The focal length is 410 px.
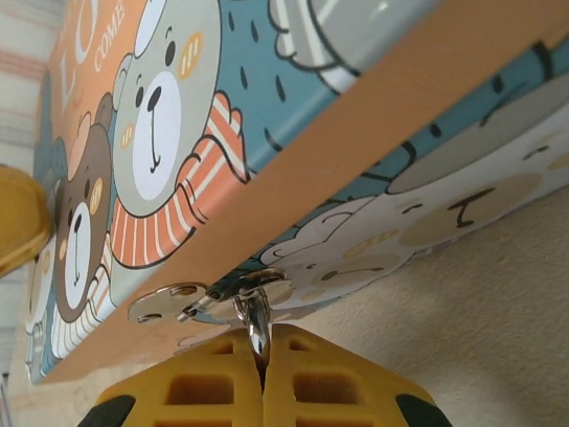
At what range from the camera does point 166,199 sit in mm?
65

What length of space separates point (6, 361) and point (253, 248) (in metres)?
0.71

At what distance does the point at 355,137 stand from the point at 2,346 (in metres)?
0.73

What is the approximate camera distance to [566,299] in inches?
3.27

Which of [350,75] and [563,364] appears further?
[563,364]

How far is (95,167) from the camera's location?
0.09 meters

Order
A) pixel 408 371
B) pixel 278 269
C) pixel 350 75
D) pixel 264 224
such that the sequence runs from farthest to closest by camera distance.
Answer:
pixel 408 371
pixel 278 269
pixel 264 224
pixel 350 75

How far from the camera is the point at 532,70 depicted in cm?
4.8

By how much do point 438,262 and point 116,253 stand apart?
0.08m

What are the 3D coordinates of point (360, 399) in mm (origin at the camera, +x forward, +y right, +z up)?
(68, 12, -31)

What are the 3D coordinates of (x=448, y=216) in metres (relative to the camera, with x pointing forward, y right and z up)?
(0.084, 0.033, 0.000)

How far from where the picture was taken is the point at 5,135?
23.29 inches

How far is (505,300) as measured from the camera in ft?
0.30

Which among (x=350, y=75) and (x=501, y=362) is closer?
(x=350, y=75)

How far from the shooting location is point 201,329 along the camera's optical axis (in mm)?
110

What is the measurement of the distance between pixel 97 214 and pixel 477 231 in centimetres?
8.7

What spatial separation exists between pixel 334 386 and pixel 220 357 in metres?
0.02

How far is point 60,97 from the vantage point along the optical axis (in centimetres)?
13.3

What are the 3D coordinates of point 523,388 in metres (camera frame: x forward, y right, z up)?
(0.087, 0.050, -0.036)

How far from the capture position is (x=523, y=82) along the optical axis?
49mm

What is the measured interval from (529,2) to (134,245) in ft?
0.21

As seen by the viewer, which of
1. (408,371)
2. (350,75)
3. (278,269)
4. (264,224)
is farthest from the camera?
(408,371)

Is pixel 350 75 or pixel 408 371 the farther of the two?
pixel 408 371
